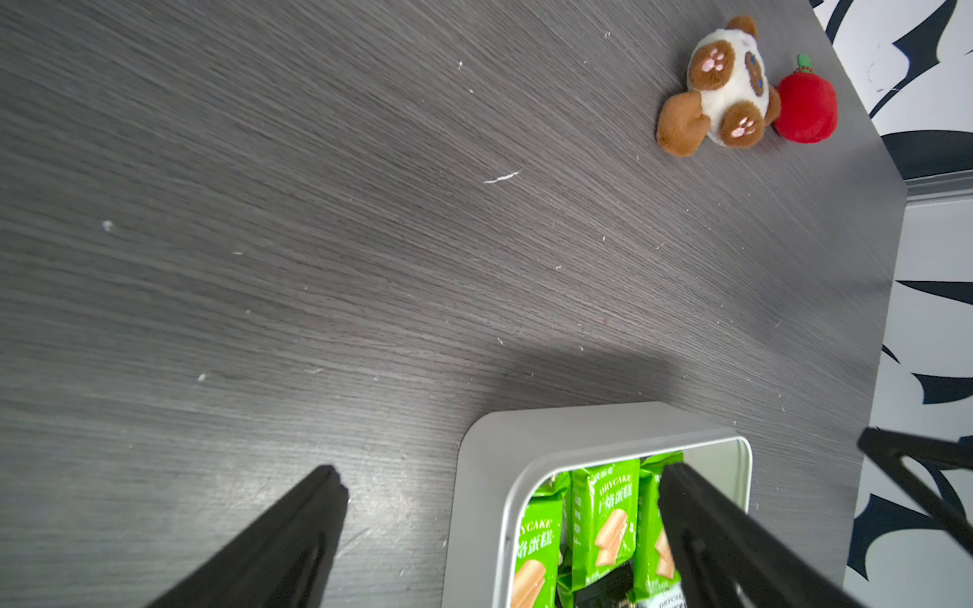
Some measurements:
- Trimming a strip off just one side edge, which side, left or right, would you crop to cut out the green packets near (605, 517) but keep the round red plush apple near (805, 107)?
= left
- Someone named the side of the round red plush apple near (805, 107) that the green packets near (605, 517) is on and got it right. Which side did they name, right or left?
= left
- If you cut the picture in two and binned the half with the brown-and-white plush toy near (720, 90), which half, left or right, did you bin?
= right
- A horizontal line sweeps up the photo from the bottom edge. Which of the green packets near (605, 517) or the brown-and-white plush toy near (720, 90) does it touch first?
= the green packets
